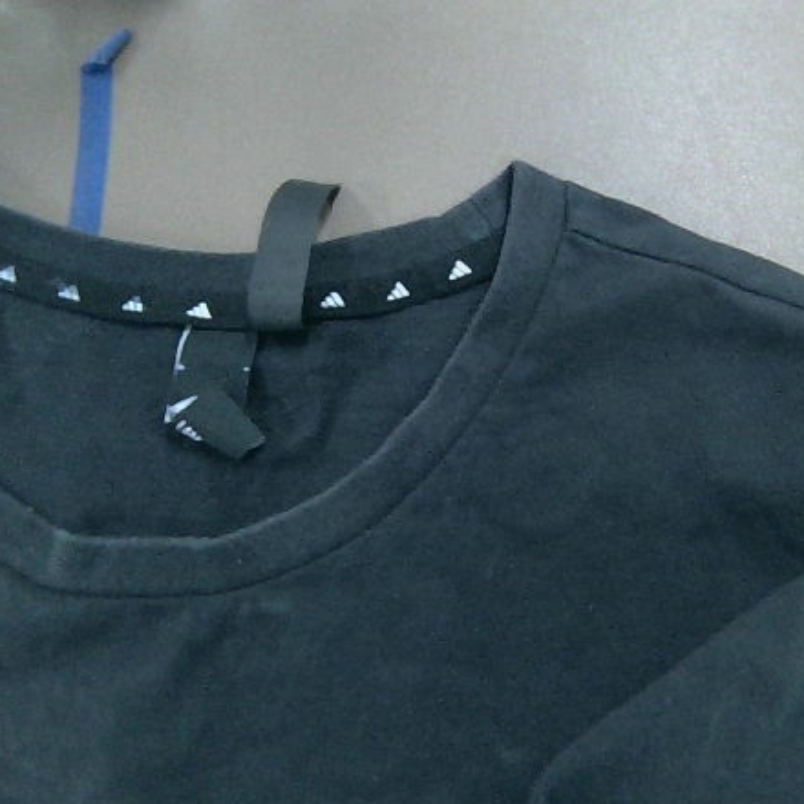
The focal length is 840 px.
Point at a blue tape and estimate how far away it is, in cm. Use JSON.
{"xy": [97, 68], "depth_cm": 26.6}
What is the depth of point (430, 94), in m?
0.26
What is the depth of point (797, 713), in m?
0.20
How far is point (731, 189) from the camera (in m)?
0.25
